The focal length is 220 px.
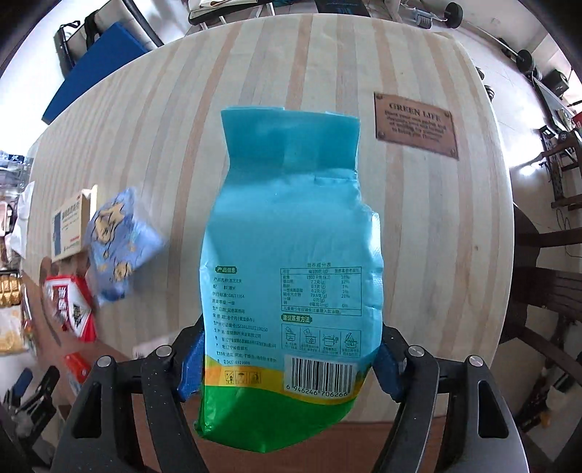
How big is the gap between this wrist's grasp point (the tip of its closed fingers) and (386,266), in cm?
7.4

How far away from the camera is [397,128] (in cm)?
14.8

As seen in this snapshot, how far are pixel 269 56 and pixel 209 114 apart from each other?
90 millimetres

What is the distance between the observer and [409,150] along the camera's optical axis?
0.481ft

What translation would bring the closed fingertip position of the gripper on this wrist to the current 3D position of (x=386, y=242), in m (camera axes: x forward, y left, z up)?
(0.020, -0.068, 0.040)

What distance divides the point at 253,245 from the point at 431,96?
0.21 m

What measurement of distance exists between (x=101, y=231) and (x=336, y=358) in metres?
0.21

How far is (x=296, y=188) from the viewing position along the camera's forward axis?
0.10 metres

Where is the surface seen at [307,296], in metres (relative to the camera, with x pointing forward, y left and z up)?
(0.085, -0.006, -0.019)

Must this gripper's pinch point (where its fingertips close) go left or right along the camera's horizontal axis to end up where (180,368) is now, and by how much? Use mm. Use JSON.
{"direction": "left", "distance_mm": 41}

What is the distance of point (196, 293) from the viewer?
0.554ft

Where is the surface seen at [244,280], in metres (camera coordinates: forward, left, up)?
(0.088, 0.019, -0.014)

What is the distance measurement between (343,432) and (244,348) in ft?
0.53

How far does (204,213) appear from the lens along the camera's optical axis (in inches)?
6.64

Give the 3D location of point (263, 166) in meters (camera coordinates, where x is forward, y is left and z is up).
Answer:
(0.104, 0.014, 0.039)

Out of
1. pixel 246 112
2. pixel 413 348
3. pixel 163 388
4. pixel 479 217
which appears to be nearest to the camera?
pixel 163 388

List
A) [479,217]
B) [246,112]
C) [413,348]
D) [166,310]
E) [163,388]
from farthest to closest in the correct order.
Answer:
[166,310]
[479,217]
[246,112]
[413,348]
[163,388]

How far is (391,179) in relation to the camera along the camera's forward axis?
0.488 ft

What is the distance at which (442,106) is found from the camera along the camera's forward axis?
141mm

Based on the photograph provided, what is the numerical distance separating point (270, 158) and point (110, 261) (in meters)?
0.16

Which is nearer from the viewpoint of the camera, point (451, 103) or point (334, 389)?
point (334, 389)

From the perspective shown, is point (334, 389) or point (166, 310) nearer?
point (334, 389)

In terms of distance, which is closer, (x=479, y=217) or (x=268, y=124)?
(x=268, y=124)

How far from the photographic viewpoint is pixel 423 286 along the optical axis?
0.476 ft

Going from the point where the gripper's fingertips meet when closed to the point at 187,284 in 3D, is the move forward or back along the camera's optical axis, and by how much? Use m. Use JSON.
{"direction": "forward", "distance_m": 0.041}

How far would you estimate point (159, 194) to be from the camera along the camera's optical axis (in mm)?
177

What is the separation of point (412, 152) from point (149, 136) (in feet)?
0.84
